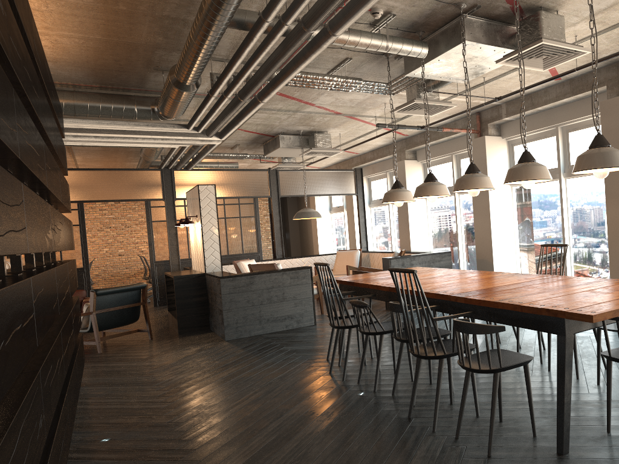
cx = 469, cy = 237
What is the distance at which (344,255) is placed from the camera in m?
10.2

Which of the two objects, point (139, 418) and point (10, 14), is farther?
point (139, 418)

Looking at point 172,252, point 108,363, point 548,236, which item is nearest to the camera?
point 108,363

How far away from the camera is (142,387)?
15.0 feet

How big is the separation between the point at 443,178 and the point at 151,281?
7013mm

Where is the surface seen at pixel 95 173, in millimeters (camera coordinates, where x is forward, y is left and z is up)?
(9029, 6705, 1149)

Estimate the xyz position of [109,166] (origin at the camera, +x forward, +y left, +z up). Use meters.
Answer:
(11.23, 8.04, 1.58)

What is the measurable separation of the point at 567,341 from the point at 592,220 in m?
4.67

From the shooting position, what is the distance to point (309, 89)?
6.31 meters

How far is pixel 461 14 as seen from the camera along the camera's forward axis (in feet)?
13.7

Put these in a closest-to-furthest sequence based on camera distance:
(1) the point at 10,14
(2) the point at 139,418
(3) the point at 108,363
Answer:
1. (1) the point at 10,14
2. (2) the point at 139,418
3. (3) the point at 108,363

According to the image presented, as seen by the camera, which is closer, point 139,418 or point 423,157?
point 139,418

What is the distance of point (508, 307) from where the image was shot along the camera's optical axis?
3035 mm

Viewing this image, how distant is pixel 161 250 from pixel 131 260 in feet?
12.3

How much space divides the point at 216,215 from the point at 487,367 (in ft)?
19.9

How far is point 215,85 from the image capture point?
4.72 metres

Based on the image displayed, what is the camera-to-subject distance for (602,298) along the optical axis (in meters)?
2.96

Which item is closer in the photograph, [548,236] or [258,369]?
[258,369]

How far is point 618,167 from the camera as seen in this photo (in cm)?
323

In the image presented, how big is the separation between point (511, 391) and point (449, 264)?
15.6 feet

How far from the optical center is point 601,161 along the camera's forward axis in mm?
2973

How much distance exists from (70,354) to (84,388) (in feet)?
4.90

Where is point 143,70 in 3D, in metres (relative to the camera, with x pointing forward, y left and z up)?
(5.20, 3.37, 1.73)
